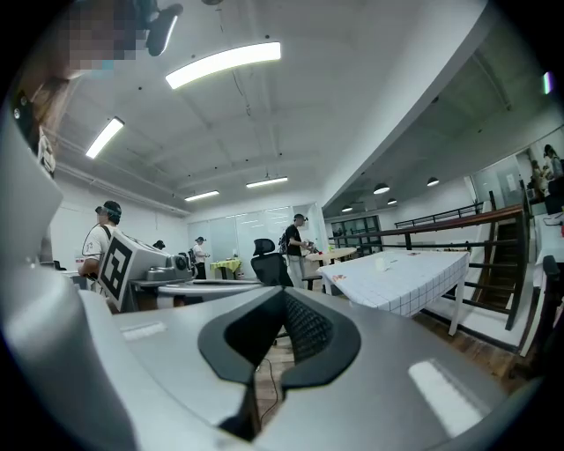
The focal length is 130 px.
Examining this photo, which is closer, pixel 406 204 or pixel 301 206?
pixel 301 206

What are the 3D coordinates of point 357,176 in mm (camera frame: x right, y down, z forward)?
(1473, -936, 2412)

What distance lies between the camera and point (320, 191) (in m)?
4.721

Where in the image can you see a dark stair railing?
[493,216]

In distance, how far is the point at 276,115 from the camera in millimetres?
2437

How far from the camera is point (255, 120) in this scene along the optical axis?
247.0cm

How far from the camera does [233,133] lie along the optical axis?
2708 millimetres

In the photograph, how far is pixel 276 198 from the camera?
474.4cm

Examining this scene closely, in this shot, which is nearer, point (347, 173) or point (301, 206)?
point (347, 173)

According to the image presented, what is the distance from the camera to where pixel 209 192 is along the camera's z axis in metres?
3.621

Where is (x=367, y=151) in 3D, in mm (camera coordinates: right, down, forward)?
(1290, -1098, 1713)

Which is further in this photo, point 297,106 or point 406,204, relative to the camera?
point 406,204

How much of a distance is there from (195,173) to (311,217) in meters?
4.326

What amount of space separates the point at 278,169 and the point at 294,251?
119.41 inches

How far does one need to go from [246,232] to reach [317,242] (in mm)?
2594

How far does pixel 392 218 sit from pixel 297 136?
6.426 metres

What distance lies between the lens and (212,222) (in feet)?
15.516

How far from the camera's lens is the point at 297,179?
4793mm
